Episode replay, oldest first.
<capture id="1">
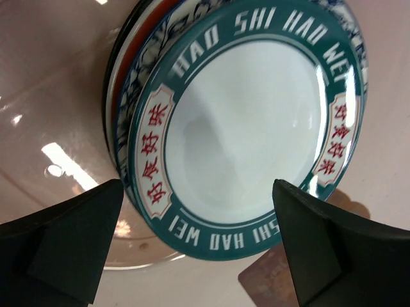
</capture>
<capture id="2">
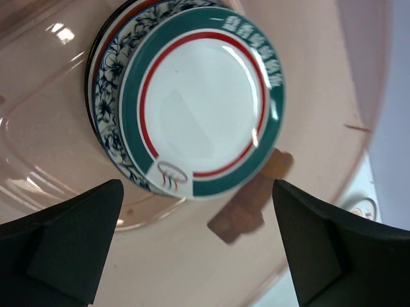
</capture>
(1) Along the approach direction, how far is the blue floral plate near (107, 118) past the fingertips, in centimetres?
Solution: 9.5 cm
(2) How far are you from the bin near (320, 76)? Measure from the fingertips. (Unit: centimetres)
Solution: 37.2 cm
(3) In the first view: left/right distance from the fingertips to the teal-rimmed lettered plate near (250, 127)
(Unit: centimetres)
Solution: 4.0 cm to the right
